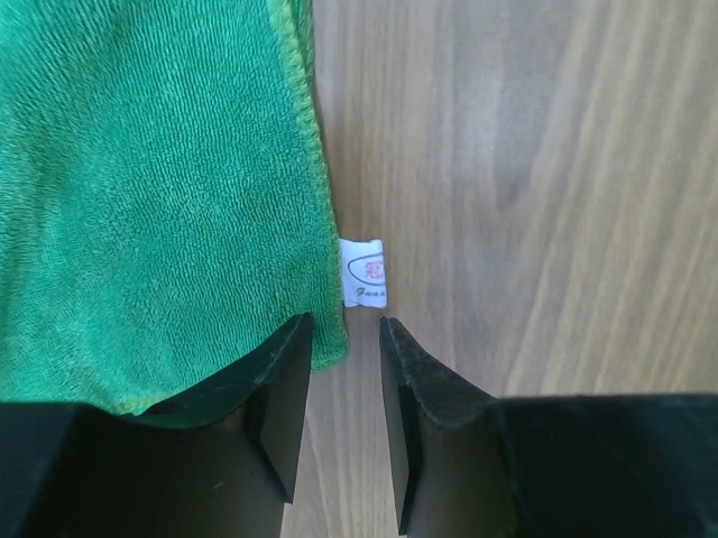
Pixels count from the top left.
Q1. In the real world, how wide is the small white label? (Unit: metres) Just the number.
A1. 0.015

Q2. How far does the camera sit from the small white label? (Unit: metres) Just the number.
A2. 0.148

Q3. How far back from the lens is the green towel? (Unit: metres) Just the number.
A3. 0.136

